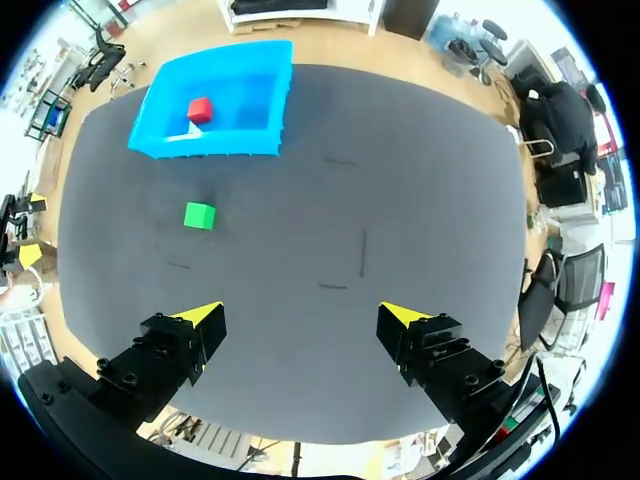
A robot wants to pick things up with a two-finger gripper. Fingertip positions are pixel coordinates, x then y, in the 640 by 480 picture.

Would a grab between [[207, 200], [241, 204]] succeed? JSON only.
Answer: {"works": false, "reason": "finger_hits_object"}

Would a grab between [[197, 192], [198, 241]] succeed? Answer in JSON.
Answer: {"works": true}

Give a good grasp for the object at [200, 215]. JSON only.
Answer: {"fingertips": [[183, 215], [226, 211]]}

